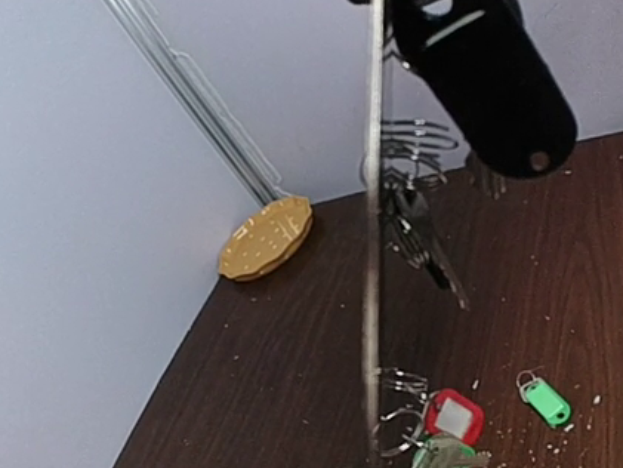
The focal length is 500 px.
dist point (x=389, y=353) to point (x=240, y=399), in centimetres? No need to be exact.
21 cm
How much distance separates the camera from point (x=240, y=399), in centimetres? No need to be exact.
60 cm
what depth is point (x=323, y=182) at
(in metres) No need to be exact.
0.93 m
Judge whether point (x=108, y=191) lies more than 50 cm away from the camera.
yes
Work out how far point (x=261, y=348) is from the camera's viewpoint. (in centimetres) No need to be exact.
66 cm
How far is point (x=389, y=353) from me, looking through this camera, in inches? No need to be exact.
20 in
